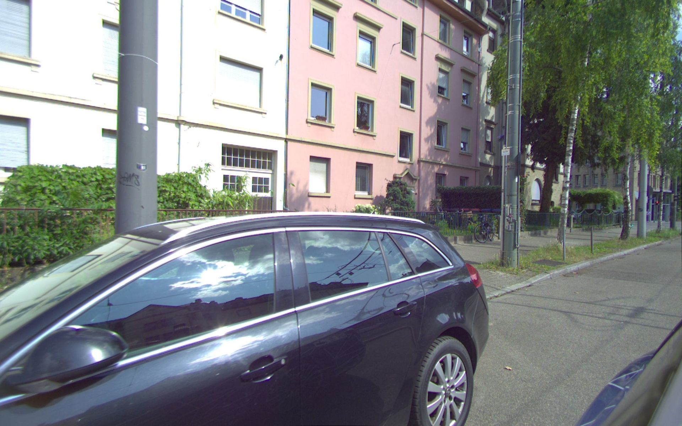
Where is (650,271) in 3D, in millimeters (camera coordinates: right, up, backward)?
(8006, -1540, -8998)

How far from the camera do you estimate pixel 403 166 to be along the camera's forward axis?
66.4 feet

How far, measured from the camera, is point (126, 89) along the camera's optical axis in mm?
3161

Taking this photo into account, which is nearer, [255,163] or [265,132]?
[265,132]

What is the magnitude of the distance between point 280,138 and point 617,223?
3001cm

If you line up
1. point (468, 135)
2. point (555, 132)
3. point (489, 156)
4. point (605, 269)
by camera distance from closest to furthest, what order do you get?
point (605, 269)
point (555, 132)
point (468, 135)
point (489, 156)

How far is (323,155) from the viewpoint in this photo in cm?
1638

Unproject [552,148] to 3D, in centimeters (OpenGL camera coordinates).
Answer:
(1341, 360, -2193)

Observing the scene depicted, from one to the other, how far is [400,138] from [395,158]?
311 cm

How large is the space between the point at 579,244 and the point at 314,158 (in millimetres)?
11257

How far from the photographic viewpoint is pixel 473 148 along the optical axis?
979 inches

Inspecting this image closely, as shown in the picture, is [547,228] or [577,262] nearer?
[577,262]

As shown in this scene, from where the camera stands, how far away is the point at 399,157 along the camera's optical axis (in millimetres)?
19984

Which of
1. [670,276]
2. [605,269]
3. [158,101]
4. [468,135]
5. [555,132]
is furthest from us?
[468,135]

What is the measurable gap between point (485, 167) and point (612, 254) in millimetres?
14826

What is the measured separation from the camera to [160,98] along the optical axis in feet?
11.2

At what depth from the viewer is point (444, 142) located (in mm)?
23142

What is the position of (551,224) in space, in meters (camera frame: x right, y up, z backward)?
(13.79, -0.97, -22.68)

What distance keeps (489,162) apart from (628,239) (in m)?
10.9

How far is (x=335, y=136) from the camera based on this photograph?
16846 millimetres

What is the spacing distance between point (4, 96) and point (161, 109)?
9.64 meters

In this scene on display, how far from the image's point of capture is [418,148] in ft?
69.0

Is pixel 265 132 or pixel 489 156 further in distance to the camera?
pixel 489 156
